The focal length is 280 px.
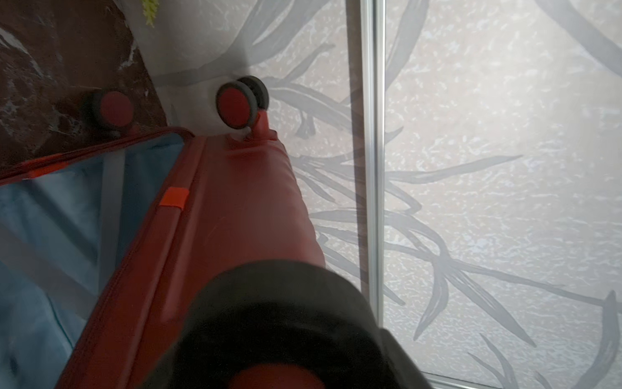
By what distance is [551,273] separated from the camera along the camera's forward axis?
0.550 m

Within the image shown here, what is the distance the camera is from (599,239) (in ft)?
1.614

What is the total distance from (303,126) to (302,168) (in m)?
0.083

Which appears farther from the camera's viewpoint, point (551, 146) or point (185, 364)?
point (551, 146)

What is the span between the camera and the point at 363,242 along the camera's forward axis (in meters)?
0.616

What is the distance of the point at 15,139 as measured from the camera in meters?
0.288

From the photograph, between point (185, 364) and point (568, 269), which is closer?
point (185, 364)

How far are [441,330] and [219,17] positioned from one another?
2.566 ft

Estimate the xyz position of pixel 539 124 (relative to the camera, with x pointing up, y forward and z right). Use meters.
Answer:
(0.092, 0.414, 0.312)

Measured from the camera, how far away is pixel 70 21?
33.7 centimetres

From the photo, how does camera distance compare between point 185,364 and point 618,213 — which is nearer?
point 185,364

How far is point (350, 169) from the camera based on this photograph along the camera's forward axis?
520 millimetres

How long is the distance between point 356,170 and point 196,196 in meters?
0.333

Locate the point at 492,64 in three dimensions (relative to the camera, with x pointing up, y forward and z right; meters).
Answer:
(0.159, 0.383, 0.235)

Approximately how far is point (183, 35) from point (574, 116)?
57.9cm

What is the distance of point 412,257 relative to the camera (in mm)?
606

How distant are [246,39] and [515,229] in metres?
0.540

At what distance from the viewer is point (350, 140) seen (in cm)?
48.6

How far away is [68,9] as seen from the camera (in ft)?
1.099

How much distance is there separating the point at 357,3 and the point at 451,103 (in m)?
0.187

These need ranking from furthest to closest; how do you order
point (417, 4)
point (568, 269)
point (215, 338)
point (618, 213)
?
1. point (568, 269)
2. point (618, 213)
3. point (417, 4)
4. point (215, 338)

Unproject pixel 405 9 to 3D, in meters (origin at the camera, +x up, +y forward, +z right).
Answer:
(0.223, 0.364, 0.119)

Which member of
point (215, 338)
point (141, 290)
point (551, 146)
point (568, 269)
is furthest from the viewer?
point (568, 269)
